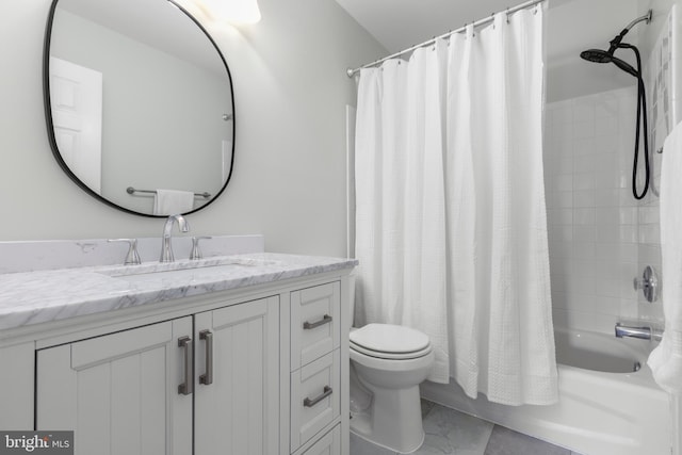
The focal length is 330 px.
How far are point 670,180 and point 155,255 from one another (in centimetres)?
164

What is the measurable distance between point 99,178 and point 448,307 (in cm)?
163

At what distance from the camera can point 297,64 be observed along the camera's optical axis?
5.98ft

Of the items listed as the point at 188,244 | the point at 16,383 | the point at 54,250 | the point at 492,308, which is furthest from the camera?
the point at 492,308

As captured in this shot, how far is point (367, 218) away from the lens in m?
2.03

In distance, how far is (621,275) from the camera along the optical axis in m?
2.08

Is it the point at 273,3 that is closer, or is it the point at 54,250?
the point at 54,250

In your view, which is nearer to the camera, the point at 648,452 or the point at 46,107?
the point at 46,107

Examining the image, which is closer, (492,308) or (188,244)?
(188,244)

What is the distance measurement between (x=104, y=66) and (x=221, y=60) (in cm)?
46

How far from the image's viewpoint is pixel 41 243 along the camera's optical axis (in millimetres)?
937

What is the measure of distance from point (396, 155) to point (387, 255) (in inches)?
23.7

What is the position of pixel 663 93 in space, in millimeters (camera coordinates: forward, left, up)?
(1463, -1441, 600)

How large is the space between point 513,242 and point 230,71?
4.94 feet

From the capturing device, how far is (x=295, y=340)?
100 centimetres

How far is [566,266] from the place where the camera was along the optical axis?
7.47ft

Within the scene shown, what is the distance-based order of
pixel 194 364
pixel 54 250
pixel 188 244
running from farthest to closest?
pixel 188 244 > pixel 54 250 > pixel 194 364

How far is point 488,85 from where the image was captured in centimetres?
163

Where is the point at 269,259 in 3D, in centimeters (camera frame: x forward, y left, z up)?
(129, 28, -13)

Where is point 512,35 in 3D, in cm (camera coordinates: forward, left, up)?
(159, -83, 93)

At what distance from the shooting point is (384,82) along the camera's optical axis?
2027mm

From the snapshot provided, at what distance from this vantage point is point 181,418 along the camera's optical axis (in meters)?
0.73

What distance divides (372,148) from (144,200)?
1.30 meters
